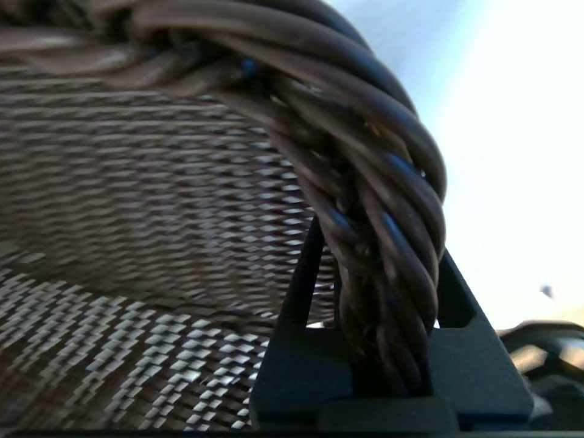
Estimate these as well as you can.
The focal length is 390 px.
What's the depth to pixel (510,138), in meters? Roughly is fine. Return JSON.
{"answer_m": 0.23}
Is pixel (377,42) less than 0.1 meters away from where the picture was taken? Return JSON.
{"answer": false}
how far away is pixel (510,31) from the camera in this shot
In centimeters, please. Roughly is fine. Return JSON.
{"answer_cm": 20}
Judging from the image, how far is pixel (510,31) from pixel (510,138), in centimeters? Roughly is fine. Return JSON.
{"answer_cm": 6}
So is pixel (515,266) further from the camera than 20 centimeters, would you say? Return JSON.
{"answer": true}
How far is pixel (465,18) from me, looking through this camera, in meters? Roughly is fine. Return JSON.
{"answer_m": 0.20}
